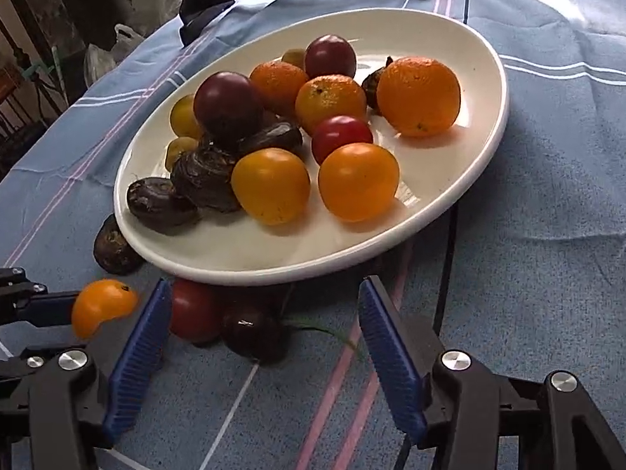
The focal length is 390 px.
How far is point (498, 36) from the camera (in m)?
0.260
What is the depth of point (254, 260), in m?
0.190
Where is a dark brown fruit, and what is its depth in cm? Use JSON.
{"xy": [113, 252], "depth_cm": 22.6}
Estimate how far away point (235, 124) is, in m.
0.221
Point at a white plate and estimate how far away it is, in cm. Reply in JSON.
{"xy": [226, 249], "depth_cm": 20.4}
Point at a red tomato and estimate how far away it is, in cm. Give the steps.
Position in the image: (336, 132)
Opposite edges: (311, 146), (366, 123)
Apparent size = sqrt((366 - 311)^2 + (146 - 123)^2) = 60 px
Physical size: about 3.1 cm
Distance = focal length * physical size / apparent size = 390 * 3.1 / 60 = 20.1 cm
